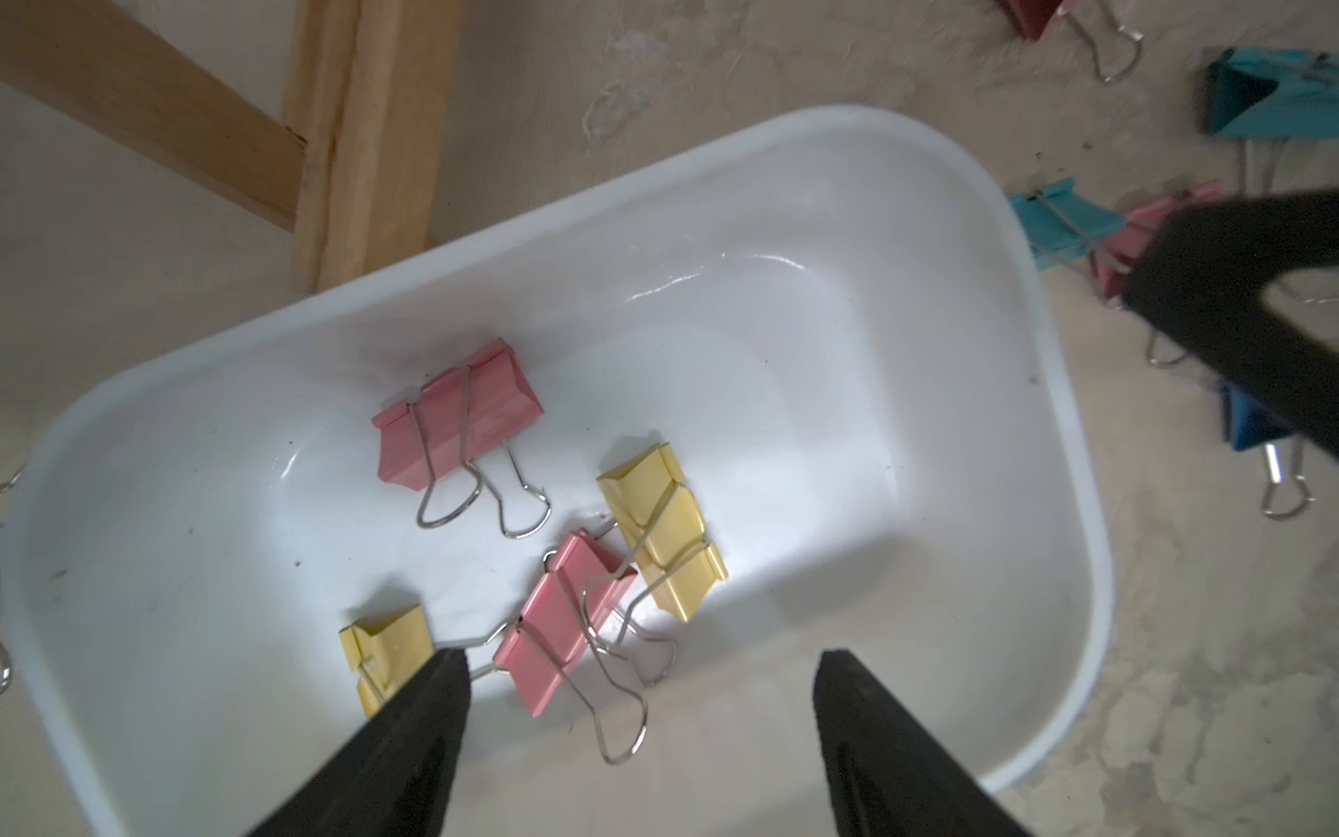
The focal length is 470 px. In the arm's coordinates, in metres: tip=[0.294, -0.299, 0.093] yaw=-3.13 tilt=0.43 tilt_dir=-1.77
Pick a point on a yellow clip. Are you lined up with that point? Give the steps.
Yellow clip: pixel (639, 483)
Where the gripper would land: (631, 559)
Offset right in the image ≈ 0.002 m
Offset up in the image ≈ 0.024 m
Image right, in the arm's axes = (cos(yaw), sin(yaw)) = (cos(-3.13), sin(-3.13)) = (-1.000, -0.012)
Image up, in the arm's axes = (-sin(yaw), cos(yaw)) = (0.012, -1.000)
Move = offset right × image right + offset up × image up = 0.002 × (-1.000, -0.012) + 0.024 × (0.012, -1.000) = (-0.002, -0.024) m
Goal = tip + move = (0.294, -0.299) + (-0.002, -0.024) = (0.292, -0.323) m
Length of the move = √((-0.002)² + (-0.024)²) = 0.024 m
Lined up (within 0.02 m)? 0.024 ≥ 0.02, so no
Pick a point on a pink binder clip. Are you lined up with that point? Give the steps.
Pink binder clip: pixel (476, 405)
Where the gripper would land: (631, 559)
Offset right in the image ≈ -0.048 m
Offset up in the image ≈ 0.049 m
Image right, in the arm's axes = (cos(yaw), sin(yaw)) = (cos(-3.13), sin(-3.13)) = (-1.000, -0.012)
Image up, in the arm's axes = (-sin(yaw), cos(yaw)) = (0.012, -1.000)
Move = offset right × image right + offset up × image up = -0.048 × (-1.000, -0.012) + 0.049 × (0.012, -1.000) = (0.049, -0.048) m
Goal = tip + move = (0.294, -0.299) + (0.049, -0.048) = (0.343, -0.347) m
Length of the move = √(0.049² + (-0.048)²) = 0.069 m
Lined up (within 0.02 m)? 0.069 ≥ 0.02, so no
